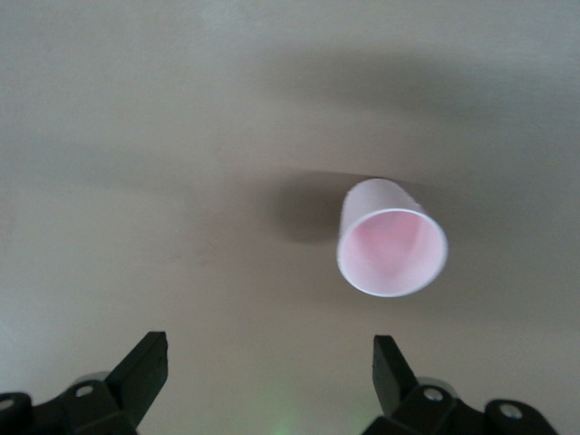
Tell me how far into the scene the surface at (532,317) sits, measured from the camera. 38.2cm
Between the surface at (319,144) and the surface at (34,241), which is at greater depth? The surface at (34,241)
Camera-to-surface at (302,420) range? 49.4cm
